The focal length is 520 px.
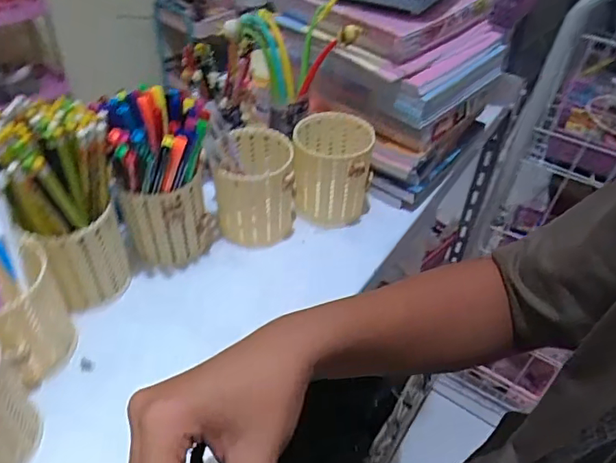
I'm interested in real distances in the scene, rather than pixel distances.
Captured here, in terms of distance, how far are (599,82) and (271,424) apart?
111.3cm

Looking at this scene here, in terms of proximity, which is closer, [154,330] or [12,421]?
[12,421]

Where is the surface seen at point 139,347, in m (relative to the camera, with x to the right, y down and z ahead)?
(-0.153, 0.106, 0.471)

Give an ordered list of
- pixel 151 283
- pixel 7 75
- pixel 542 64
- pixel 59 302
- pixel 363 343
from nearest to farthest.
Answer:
pixel 363 343 < pixel 59 302 < pixel 151 283 < pixel 542 64 < pixel 7 75

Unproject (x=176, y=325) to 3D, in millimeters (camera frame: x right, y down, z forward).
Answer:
(-123, 88, 485)

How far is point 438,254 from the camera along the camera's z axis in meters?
1.14

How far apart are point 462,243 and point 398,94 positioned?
2.205 feet

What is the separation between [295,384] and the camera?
30.2 cm

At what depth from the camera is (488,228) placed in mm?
1208

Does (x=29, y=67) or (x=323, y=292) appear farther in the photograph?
(x=29, y=67)

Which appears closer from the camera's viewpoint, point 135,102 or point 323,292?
point 135,102

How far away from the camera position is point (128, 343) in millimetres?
470

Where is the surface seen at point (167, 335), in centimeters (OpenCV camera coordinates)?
(-13.0, 9.7, 48.1)

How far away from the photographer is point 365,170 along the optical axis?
54.3 cm

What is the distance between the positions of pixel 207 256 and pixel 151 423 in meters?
0.29

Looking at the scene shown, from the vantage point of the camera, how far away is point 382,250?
0.57 m

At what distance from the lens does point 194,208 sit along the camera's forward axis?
20.15 inches

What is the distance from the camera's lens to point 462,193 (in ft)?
3.35

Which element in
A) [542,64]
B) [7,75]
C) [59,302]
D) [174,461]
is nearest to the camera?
[174,461]

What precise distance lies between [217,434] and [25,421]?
0.666ft

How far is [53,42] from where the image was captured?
1.56 meters

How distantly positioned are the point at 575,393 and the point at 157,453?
0.32m

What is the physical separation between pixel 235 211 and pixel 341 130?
0.15m
